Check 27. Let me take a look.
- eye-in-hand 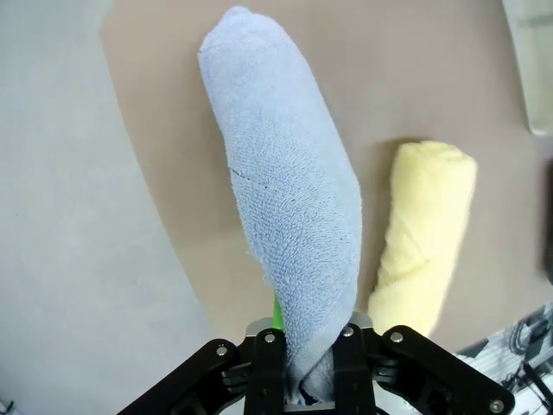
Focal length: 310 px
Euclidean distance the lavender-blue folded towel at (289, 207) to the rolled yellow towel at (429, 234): 8.6 inches
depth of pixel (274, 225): 4.9 inches
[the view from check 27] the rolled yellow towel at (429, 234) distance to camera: 11.1 inches
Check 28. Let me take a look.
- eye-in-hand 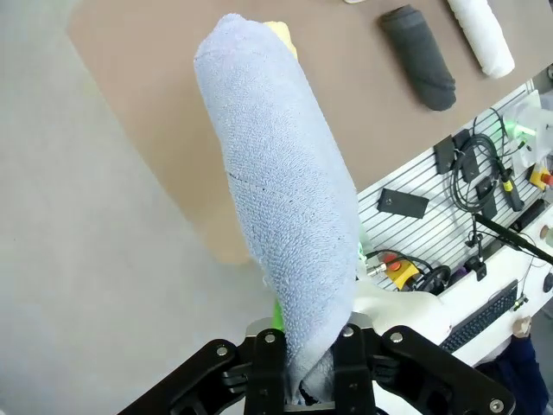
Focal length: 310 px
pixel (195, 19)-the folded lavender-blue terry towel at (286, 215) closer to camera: the folded lavender-blue terry towel at (286, 215)
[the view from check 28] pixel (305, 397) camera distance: 4.3 inches
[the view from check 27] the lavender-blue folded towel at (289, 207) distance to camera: 4.9 inches
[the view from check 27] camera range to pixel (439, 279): 11.8 inches
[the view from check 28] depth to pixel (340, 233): 5.0 inches
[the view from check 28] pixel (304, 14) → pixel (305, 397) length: 23.0 inches
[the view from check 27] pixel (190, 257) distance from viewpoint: 12.7 inches
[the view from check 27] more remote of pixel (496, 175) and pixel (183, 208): pixel (496, 175)
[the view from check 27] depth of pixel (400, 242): 11.9 inches
